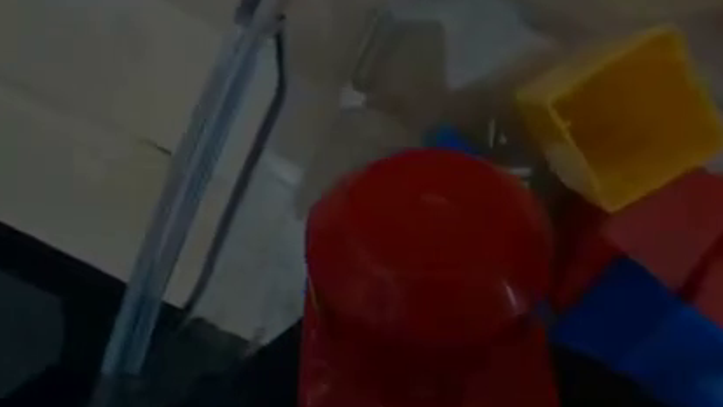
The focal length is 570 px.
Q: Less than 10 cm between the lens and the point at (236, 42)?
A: Nope
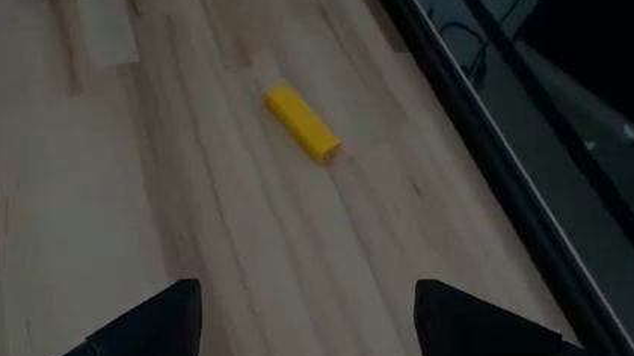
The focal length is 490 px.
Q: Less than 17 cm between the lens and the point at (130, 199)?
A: Nope
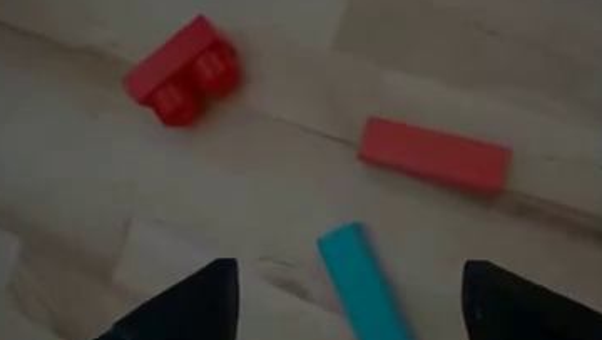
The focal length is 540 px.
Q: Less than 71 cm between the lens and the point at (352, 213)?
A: Yep
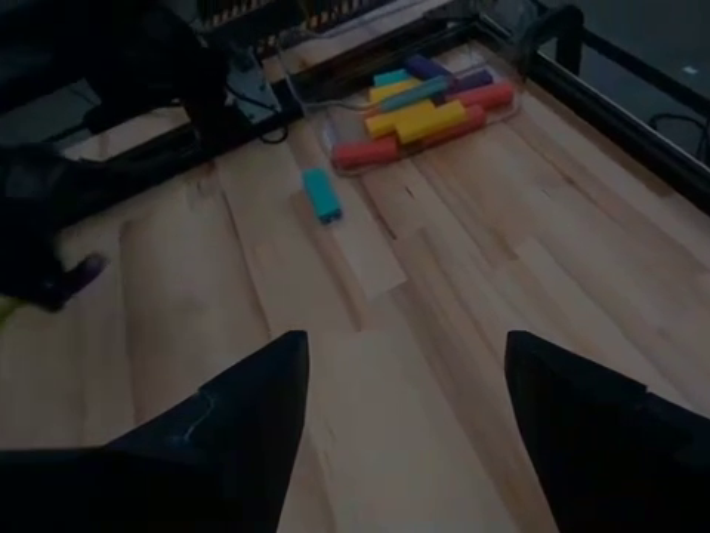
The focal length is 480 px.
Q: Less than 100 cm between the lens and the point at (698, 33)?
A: Nope
